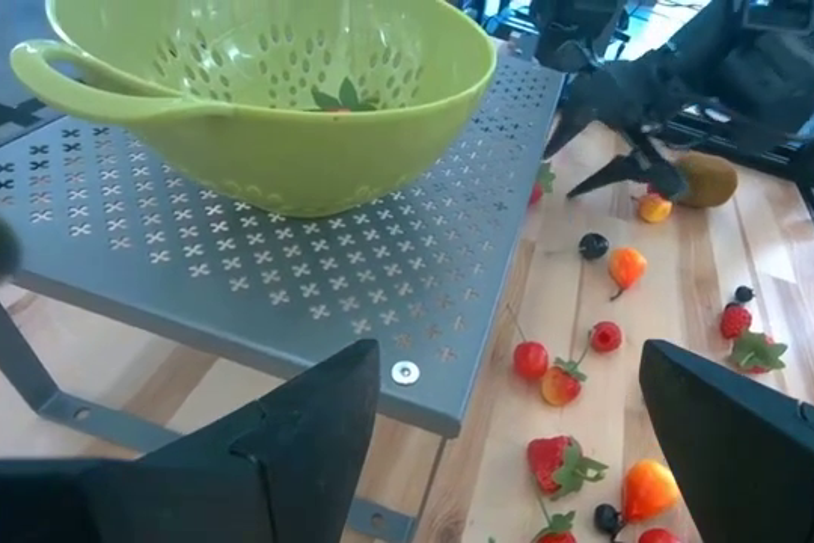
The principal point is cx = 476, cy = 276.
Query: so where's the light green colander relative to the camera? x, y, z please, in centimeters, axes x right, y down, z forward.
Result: (-11.5, -8.9, 21.8)
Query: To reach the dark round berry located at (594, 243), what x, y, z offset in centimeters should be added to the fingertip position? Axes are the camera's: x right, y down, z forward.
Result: (9.8, -4.8, 33.3)
